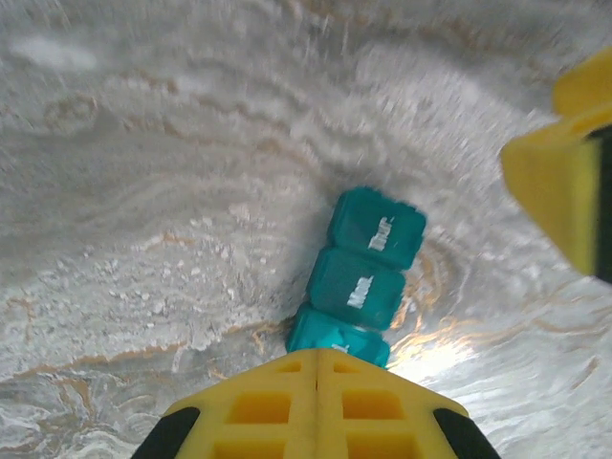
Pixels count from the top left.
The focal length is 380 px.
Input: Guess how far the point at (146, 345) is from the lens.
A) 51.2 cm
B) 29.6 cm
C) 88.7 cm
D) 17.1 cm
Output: D)
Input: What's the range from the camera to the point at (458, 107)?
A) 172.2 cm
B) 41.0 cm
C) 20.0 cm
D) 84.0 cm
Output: C)
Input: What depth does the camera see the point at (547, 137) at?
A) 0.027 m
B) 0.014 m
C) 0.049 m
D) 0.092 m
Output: D)
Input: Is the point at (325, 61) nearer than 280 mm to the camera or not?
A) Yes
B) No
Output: A)
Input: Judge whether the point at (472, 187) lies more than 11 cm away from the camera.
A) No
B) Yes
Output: B)
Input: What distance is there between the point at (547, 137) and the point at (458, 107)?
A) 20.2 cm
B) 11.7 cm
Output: B)
